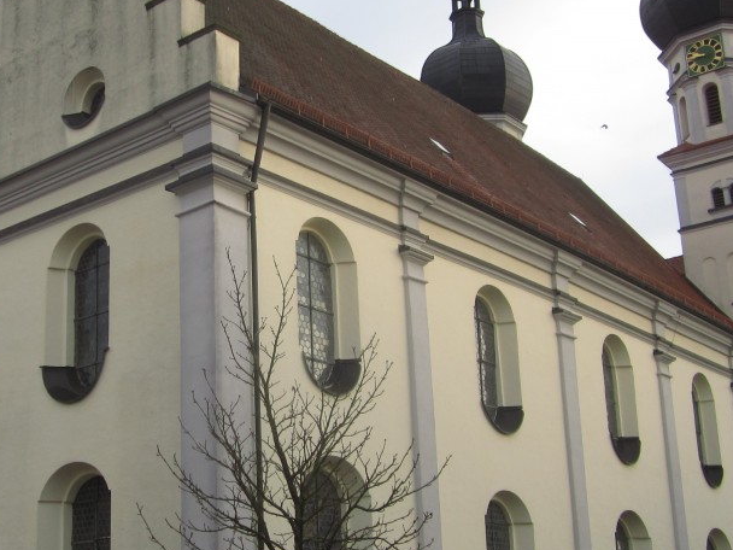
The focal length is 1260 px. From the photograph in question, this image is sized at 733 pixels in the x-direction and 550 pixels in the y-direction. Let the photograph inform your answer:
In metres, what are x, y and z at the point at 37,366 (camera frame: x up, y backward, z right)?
(-1.28, -17.43, -4.63)

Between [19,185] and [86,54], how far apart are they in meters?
2.17

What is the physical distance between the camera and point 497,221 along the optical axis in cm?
2189

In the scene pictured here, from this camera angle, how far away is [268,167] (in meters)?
17.3

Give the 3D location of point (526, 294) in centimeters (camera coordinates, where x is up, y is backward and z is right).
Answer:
(-36, -2283, 280)

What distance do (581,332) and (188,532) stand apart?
11.7 m

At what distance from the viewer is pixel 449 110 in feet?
97.7

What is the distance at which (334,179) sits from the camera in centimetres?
1834

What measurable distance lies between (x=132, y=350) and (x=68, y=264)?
2.30 m

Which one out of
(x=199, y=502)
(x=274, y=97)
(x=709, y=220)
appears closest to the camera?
(x=199, y=502)

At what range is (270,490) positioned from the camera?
15265 millimetres

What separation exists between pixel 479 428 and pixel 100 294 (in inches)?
256

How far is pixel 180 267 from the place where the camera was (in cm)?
1612

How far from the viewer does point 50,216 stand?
18.0m

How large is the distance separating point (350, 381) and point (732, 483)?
14950mm

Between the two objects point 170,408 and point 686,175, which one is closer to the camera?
point 170,408

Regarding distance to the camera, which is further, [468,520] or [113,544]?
[468,520]

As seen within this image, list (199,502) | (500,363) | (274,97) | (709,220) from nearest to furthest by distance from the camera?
(199,502) → (274,97) → (500,363) → (709,220)

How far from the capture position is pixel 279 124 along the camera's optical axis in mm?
17406

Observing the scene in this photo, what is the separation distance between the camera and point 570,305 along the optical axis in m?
23.9

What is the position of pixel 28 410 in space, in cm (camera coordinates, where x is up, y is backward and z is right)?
(-191, -1734, -474)

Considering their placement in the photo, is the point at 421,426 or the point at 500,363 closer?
the point at 421,426

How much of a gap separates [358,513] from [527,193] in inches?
458
